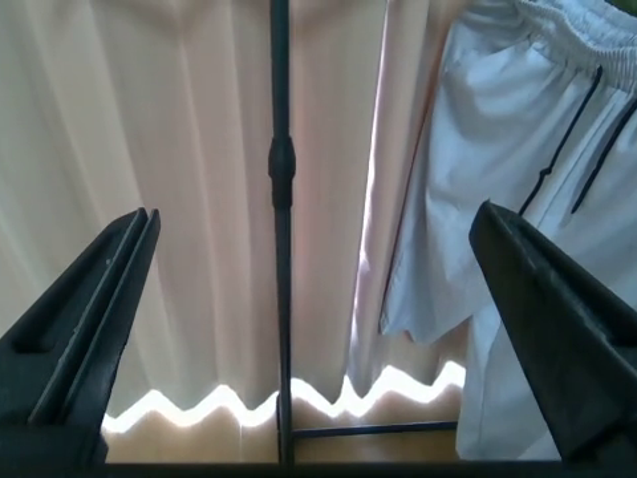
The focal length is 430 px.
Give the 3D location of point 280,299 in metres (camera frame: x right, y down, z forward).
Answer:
(-0.062, 0.095, 0.688)

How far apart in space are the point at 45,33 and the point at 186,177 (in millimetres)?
292

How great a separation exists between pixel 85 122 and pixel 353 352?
0.788m

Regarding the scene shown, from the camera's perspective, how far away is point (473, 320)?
0.762 m

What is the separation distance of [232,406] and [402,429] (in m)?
0.453

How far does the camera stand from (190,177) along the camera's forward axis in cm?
75.6

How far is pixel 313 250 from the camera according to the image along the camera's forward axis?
90.1 centimetres

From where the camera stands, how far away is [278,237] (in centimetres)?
60.6

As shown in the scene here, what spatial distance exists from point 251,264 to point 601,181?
60.8 centimetres

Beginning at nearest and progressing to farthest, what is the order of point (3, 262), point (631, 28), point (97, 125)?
1. point (631, 28)
2. point (97, 125)
3. point (3, 262)

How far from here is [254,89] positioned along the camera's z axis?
0.649 m

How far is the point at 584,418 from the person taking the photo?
0.107 m

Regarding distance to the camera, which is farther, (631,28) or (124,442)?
(124,442)

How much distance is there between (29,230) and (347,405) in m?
0.873

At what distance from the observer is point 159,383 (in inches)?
45.42

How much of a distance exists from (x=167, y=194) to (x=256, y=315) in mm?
370

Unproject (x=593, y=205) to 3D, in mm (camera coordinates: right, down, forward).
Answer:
(285, -35, 475)

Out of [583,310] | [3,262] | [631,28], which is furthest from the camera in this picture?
[3,262]

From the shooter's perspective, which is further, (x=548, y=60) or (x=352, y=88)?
(x=352, y=88)

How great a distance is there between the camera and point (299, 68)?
2.226ft

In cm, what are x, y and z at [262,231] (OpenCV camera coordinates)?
(-11.0, -1.5, 82.7)

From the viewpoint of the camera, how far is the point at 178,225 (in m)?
0.801

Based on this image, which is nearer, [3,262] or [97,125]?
[97,125]
